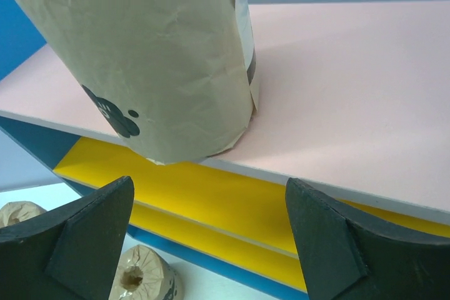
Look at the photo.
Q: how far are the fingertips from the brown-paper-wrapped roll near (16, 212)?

0.435 meters away.

